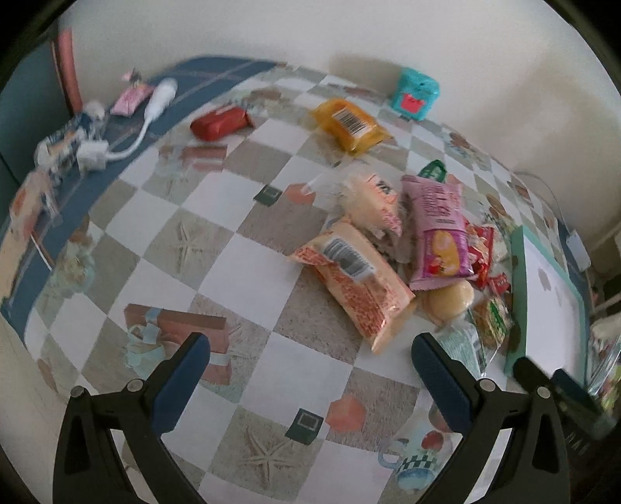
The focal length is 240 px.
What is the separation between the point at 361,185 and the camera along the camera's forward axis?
0.187m

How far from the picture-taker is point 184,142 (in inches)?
9.42

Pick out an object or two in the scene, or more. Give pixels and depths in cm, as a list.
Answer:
- pink packet [439, 233]: 17.4 cm
- dark red packet [219, 123]: 22.7 cm
- orange packet [359, 285]: 16.7 cm
- yellow packet [349, 124]: 24.0 cm
- teal box [417, 92]: 31.2 cm

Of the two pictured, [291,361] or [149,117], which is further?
[149,117]

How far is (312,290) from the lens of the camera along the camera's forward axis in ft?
0.618

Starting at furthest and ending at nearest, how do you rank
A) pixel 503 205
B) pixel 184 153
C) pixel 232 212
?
pixel 503 205, pixel 184 153, pixel 232 212

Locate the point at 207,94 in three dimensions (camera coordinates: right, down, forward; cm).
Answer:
(-17.4, -29.4, 29.9)

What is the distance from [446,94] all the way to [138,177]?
1.860ft

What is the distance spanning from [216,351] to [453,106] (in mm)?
590

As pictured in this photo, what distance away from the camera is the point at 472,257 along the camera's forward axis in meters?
0.195

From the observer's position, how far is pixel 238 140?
0.252 meters

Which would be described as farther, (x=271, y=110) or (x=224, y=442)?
(x=271, y=110)

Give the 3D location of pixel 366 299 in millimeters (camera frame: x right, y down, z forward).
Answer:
(40, 23, 165)

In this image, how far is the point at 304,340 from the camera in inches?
6.71

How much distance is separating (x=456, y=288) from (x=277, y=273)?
0.496 feet

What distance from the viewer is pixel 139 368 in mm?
135

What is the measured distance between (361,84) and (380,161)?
288 millimetres

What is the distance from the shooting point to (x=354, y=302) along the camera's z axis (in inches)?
6.70
